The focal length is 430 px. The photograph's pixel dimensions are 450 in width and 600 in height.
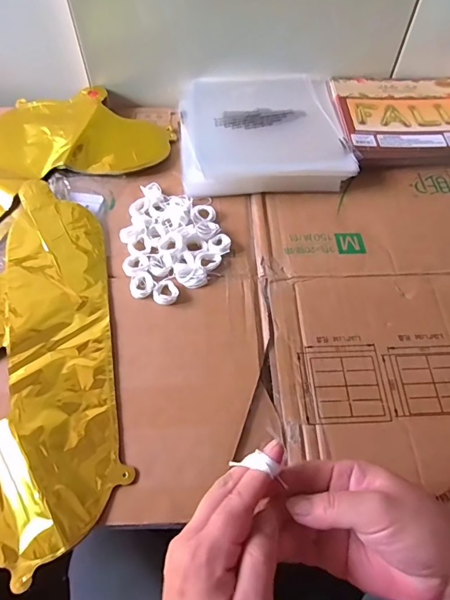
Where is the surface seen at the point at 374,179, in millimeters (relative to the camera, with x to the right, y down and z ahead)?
(204, -164, 585)

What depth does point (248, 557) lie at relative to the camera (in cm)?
24.7

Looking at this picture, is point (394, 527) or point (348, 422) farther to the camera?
point (348, 422)

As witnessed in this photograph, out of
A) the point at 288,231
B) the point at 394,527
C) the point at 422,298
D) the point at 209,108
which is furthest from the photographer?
the point at 209,108

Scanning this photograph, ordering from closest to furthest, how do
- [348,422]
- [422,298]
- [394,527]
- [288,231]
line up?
[394,527], [348,422], [422,298], [288,231]

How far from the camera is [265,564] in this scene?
0.799 ft

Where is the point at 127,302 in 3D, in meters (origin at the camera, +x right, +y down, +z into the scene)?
(-0.107, 0.003, 0.471)

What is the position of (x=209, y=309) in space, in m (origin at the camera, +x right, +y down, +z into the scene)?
(-0.017, 0.010, 0.472)

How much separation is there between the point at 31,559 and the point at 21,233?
1.130ft

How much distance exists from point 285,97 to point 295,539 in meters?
0.582

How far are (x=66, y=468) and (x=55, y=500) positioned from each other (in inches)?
1.02

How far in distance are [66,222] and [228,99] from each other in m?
0.305

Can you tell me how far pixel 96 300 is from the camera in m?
0.469

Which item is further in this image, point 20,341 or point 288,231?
point 288,231

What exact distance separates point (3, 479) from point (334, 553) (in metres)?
0.279

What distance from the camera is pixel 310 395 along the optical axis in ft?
1.393

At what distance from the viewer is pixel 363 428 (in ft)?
1.350

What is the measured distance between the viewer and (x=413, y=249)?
52.3 centimetres

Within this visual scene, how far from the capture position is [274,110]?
62.9 centimetres

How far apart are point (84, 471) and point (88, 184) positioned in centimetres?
36.6

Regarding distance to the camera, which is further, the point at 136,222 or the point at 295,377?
the point at 136,222

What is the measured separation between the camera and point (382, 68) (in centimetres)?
67.1

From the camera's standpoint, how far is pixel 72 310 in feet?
1.511
